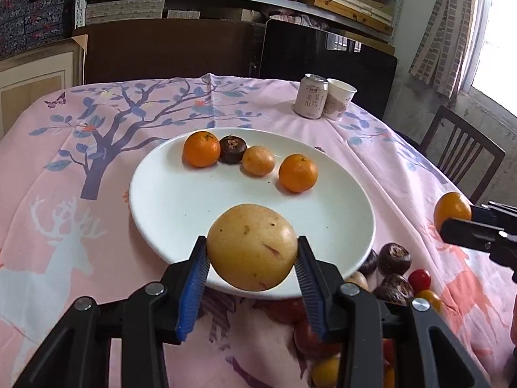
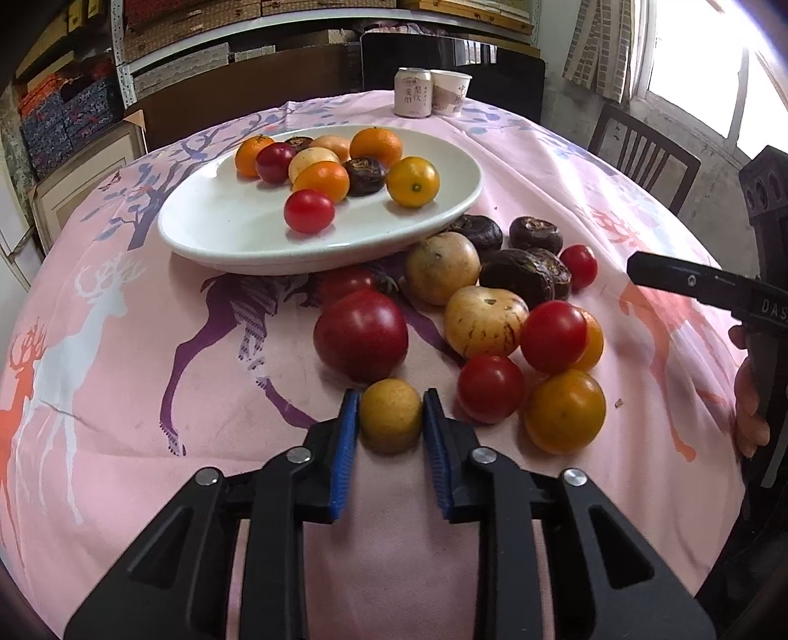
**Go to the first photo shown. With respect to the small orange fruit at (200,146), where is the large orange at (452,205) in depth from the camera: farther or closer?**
closer

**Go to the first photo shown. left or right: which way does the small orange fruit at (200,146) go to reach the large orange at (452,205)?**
right

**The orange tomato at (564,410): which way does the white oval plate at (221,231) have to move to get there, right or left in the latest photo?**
right

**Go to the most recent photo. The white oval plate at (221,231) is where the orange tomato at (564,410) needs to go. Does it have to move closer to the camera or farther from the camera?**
farther

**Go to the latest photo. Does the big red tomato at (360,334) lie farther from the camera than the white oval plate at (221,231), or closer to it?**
closer

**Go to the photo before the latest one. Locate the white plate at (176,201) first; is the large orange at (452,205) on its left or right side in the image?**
right

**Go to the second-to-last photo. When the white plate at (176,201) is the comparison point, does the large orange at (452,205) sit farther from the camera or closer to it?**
closer

